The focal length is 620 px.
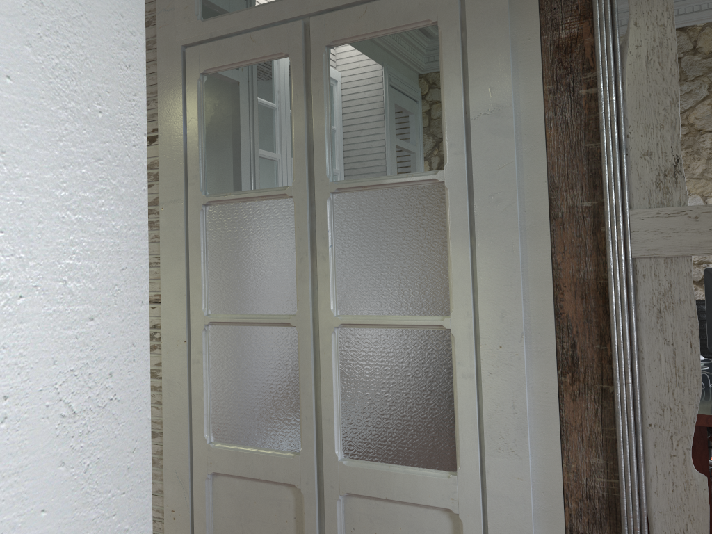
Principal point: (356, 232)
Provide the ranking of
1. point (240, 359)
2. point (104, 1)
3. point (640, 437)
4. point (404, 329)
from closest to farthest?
point (104, 1), point (640, 437), point (404, 329), point (240, 359)

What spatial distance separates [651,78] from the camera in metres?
1.52

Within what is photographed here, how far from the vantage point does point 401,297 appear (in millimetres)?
1793

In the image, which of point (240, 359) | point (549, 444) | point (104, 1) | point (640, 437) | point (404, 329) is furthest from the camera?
point (240, 359)

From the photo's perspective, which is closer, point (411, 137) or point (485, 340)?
point (485, 340)

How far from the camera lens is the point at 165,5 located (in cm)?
224

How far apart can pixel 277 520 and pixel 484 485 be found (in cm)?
71

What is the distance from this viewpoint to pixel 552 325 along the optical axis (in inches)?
62.9

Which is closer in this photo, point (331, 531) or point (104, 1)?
point (104, 1)

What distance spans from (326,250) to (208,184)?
53 cm

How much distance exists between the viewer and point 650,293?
59.2 inches

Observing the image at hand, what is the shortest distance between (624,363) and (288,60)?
134 cm

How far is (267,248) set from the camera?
6.61 feet

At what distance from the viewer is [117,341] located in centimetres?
34

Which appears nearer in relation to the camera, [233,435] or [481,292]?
[481,292]

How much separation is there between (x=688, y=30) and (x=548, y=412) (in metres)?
3.47

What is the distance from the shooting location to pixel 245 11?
207cm

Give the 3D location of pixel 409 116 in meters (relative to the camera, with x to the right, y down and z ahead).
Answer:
(0.16, -0.34, 1.80)

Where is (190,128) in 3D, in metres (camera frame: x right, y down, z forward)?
(-0.58, -0.37, 2.16)

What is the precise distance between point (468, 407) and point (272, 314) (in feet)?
2.26

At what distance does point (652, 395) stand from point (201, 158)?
1.56m

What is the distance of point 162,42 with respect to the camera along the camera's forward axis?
7.35ft

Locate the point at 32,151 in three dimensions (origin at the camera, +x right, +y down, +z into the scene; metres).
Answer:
(-0.16, -0.04, 0.30)
